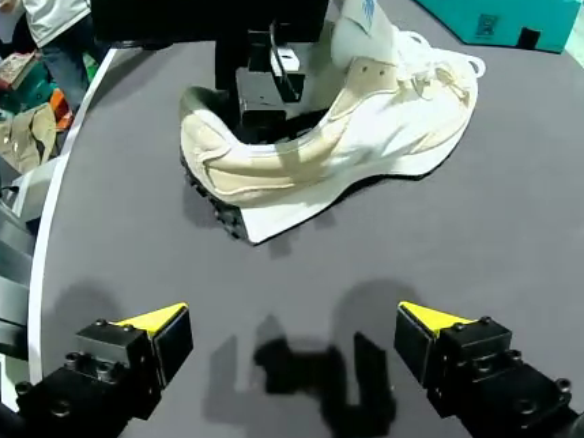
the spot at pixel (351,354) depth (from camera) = 186 mm
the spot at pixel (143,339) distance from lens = 71 mm
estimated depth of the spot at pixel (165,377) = 80 mm
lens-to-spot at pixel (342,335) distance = 193 mm
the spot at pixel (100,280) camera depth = 235 mm
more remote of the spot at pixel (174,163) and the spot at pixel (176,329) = the spot at pixel (174,163)
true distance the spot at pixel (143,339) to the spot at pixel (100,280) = 220 mm
